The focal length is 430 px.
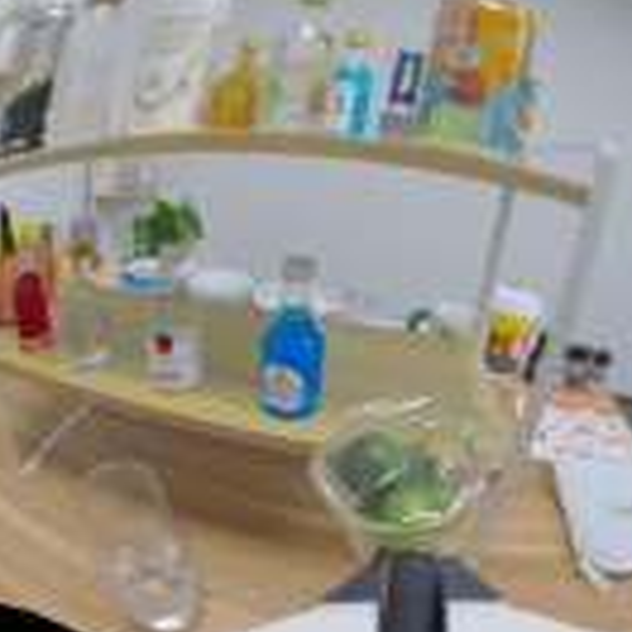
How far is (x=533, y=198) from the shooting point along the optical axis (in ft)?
5.81

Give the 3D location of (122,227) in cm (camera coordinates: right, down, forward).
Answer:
(-82.8, -38.0, 159.6)

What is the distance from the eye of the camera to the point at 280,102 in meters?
0.20

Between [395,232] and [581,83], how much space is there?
124.6cm

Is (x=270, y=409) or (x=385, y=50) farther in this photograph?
(x=385, y=50)

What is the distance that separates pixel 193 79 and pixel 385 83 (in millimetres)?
1864

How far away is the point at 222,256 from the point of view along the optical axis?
224.8 centimetres

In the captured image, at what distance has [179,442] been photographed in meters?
0.46

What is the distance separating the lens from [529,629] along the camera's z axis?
0.207 ft

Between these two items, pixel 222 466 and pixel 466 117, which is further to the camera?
pixel 222 466

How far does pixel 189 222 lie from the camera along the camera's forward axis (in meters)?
1.48

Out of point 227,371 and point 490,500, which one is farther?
point 227,371

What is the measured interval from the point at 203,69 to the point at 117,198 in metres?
1.53

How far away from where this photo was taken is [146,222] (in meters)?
1.44

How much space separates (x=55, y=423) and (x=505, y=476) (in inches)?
20.73

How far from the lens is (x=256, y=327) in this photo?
1.288 feet

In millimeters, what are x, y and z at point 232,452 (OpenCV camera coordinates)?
(-100, 152, 455)
